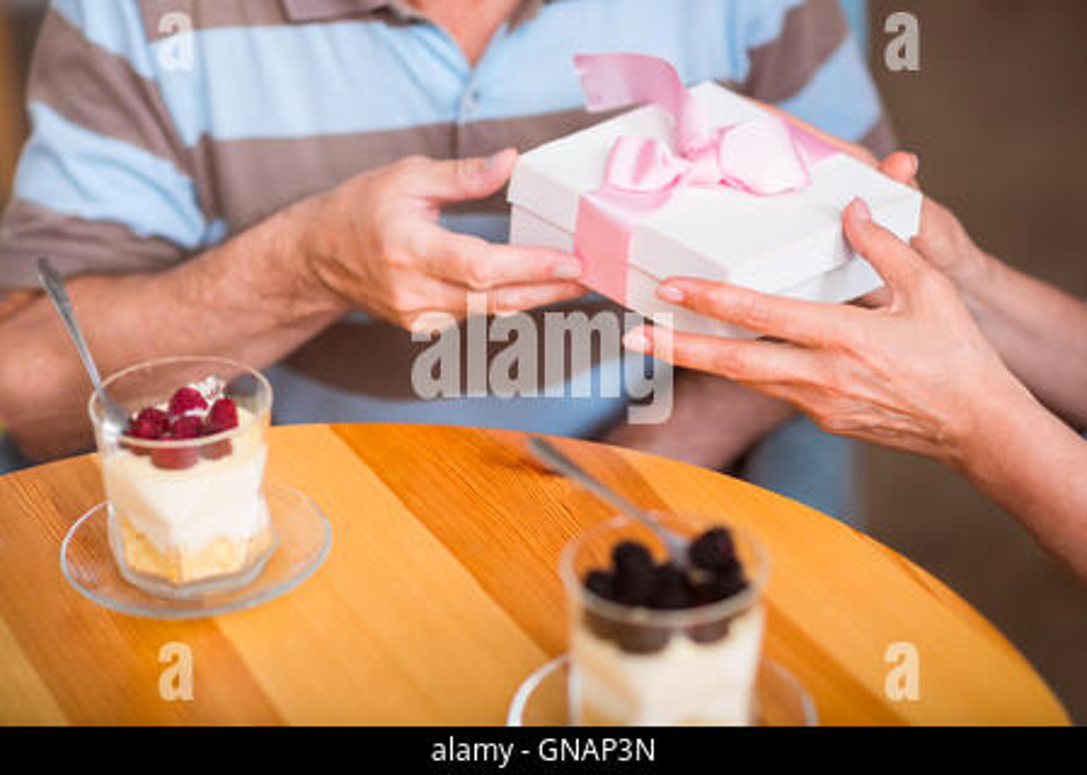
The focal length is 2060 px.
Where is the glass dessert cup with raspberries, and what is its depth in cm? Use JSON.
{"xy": [187, 475], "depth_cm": 85.6}
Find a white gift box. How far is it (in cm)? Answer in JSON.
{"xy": [712, 219], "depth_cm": 95.2}
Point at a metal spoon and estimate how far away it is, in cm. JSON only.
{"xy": [81, 347], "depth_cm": 91.0}
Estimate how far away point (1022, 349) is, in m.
1.099
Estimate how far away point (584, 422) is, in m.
1.194
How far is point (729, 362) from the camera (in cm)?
95.6
